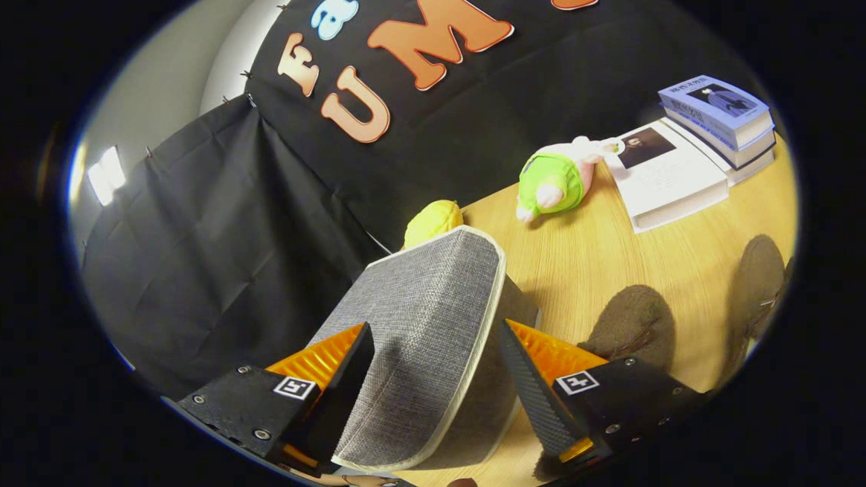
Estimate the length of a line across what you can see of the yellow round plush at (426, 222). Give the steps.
Actual size ≈ 14.8 cm
Edge pixels: (405, 232), (459, 208)
Size in pixels = √((459 - 405)² + (232 - 208)²) = 59 px
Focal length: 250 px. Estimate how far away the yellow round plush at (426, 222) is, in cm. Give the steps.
Depth = focal length × actual size / size in pixels = 250 × 14.8 / 59 = 62.7 cm
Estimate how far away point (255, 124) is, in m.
0.95
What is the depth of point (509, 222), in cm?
53.5
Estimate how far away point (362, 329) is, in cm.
13.2
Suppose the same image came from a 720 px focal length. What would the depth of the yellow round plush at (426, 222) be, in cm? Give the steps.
Depth = focal length × actual size / size in pixels = 720 × 14.8 / 59 = 180.6 cm
